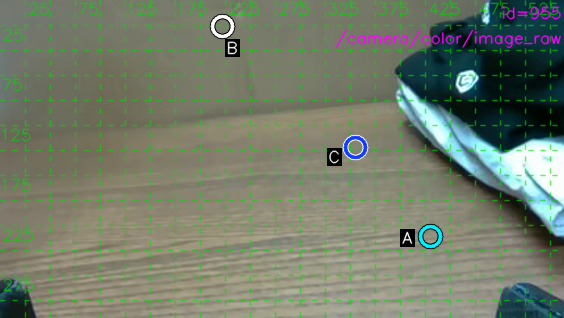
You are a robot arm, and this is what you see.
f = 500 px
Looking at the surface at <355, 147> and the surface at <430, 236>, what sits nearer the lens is the surface at <430, 236>.
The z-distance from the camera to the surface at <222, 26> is 60cm.
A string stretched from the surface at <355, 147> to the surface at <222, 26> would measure 22cm.
